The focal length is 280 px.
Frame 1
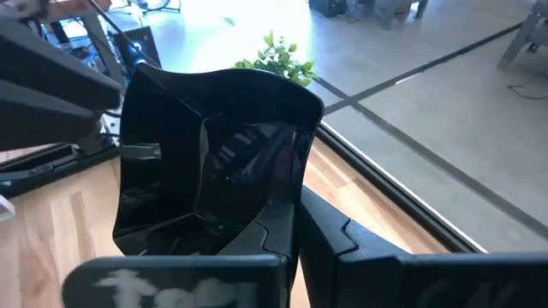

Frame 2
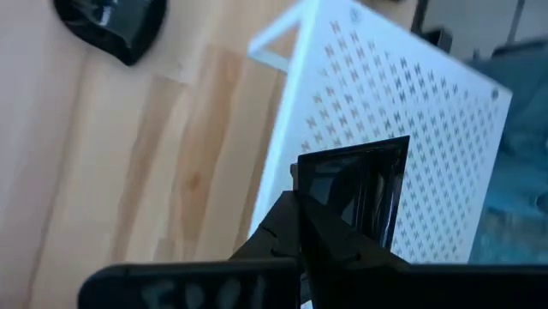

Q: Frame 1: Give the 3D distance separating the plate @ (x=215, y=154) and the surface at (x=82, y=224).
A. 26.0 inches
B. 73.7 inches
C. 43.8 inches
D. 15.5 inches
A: D
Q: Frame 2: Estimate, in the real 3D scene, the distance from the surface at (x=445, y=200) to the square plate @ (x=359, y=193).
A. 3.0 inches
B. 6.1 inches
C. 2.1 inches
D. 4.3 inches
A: B
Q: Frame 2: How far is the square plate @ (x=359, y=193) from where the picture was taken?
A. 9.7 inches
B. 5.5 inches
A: B
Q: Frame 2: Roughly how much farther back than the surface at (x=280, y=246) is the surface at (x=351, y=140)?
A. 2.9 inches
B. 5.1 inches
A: B
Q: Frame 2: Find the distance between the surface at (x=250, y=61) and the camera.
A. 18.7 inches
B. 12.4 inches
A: B
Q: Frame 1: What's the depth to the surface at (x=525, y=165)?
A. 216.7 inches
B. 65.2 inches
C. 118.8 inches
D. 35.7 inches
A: B
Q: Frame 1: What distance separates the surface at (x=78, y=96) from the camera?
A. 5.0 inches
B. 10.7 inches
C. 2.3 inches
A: A
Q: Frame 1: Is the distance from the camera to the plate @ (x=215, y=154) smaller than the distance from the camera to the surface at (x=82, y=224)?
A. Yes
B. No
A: A
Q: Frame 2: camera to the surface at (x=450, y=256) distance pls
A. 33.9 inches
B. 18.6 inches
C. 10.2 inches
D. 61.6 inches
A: C
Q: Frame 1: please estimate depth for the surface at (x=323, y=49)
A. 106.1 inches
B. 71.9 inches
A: A
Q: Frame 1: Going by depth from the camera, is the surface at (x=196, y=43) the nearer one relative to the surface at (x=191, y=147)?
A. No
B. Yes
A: A
